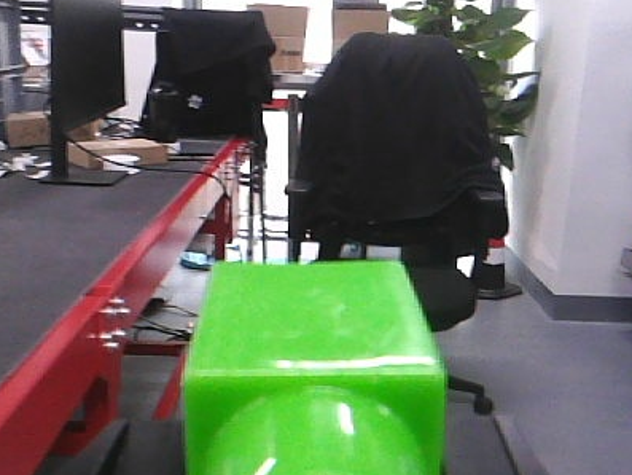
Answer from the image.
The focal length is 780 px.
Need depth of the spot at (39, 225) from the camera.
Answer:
1.44 m.
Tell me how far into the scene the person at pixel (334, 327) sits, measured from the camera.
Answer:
No person in this image.
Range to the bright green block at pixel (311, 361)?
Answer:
0.09 m.
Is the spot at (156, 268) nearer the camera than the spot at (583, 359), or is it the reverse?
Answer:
The spot at (156, 268).
